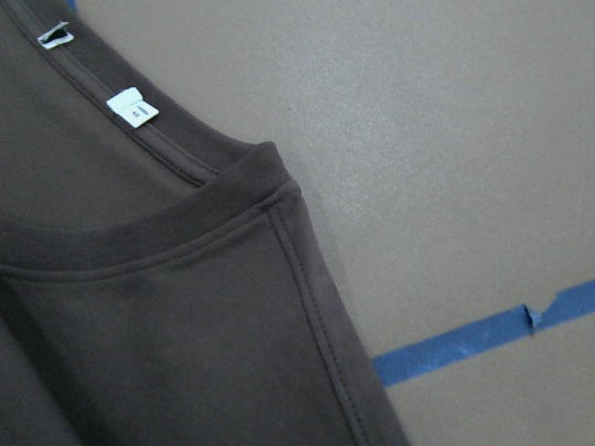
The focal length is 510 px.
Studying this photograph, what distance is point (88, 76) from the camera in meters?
0.219

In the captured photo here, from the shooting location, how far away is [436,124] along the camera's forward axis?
203 millimetres

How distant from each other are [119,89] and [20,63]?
0.050 meters

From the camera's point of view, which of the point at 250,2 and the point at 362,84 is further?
the point at 250,2

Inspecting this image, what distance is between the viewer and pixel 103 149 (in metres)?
0.209

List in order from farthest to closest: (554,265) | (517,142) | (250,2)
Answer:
(250,2)
(517,142)
(554,265)

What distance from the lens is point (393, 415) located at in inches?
6.28

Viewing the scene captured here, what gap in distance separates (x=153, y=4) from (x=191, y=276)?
132 millimetres

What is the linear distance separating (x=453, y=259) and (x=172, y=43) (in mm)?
150

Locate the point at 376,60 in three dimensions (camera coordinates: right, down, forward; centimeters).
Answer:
(3.4, -6.9, 21.7)

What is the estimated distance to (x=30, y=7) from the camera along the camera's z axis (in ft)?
0.778

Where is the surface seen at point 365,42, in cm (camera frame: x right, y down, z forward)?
(3.0, -7.8, 22.2)

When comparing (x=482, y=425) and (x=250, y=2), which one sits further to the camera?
(x=250, y=2)

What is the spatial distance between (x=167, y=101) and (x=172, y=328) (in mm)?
93

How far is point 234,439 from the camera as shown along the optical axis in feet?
0.549

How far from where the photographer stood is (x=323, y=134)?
20.3 centimetres

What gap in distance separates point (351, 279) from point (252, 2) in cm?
13.8

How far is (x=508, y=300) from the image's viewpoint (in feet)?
0.568

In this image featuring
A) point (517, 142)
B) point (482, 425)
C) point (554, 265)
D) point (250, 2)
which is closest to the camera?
point (482, 425)

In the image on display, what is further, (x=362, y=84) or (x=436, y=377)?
(x=362, y=84)

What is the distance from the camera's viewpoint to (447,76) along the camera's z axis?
0.697 ft

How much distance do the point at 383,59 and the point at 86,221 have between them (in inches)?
5.44

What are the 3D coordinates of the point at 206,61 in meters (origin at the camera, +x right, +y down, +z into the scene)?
(-0.039, -0.069, 0.221)
